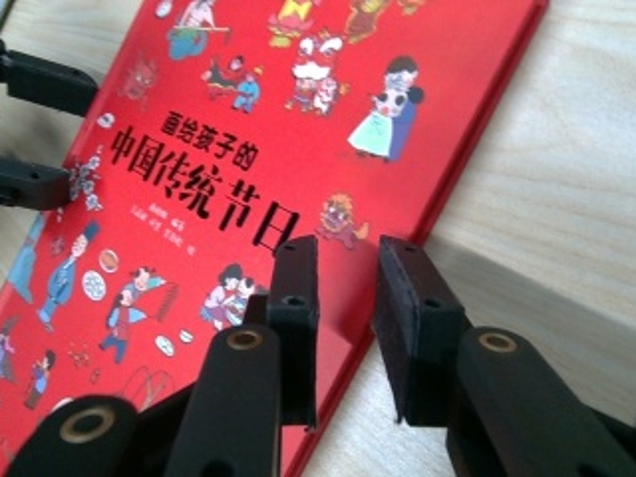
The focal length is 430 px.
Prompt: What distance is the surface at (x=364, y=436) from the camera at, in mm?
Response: 118

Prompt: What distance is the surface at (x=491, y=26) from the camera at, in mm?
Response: 117

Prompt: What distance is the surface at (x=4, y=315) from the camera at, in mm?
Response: 199

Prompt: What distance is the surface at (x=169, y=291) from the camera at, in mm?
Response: 149

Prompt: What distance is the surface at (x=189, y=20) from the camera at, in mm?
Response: 181

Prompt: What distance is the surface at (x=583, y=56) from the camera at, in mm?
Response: 113

